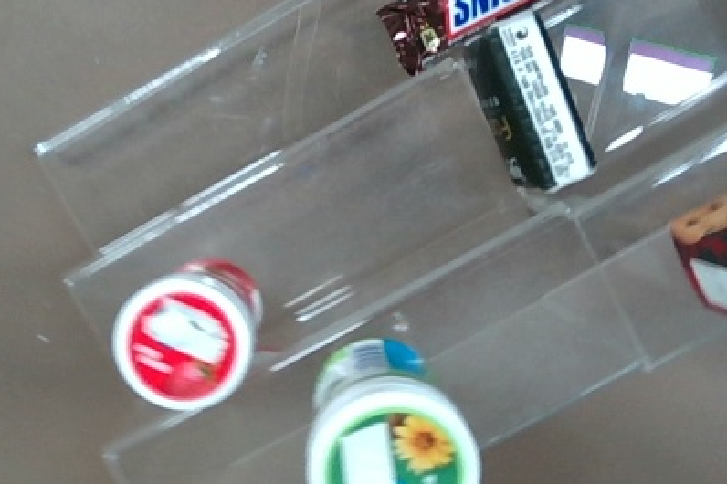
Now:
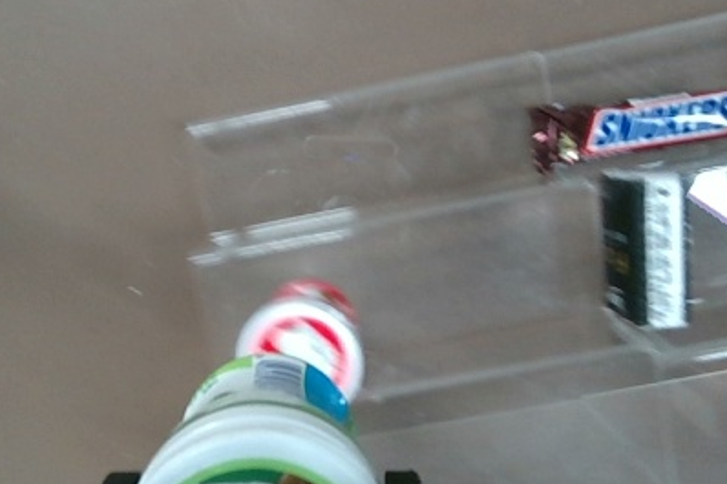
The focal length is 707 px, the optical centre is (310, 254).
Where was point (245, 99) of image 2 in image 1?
[87, 100]
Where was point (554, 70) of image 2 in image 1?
out of view
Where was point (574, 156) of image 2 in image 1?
[438, 44]
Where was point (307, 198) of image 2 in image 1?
[185, 182]
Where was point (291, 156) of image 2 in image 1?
[154, 143]
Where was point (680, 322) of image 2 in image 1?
[586, 170]
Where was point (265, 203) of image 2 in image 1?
[144, 202]
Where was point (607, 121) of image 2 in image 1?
out of view
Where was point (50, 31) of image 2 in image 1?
out of view
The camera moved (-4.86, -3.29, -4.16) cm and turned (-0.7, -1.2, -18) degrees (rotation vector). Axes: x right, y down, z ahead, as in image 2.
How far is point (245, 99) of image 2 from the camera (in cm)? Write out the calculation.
In image 1: (87, 100)
Lens distortion: small
Without the rotation = (87, 100) rotated by (0.7, 1.2, 18) degrees = (162, 33)
Disparity in x = 162 - 245 = -83 px
Pixels from centre = 162 - 310 = -148 px
Depth = (focal length · move right - pixels from centre · move ahead) / disparity = (707 · (-4.86) - (-148) · (-4.16)) / (-83) = (-3436.02 - 615.68) / (-83) = -4051.7 / (-83) = 48.8 cm
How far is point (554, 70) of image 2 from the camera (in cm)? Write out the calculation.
In image 1: out of view, so can't triangulate
Depth by eye ≈ 46.6 cm
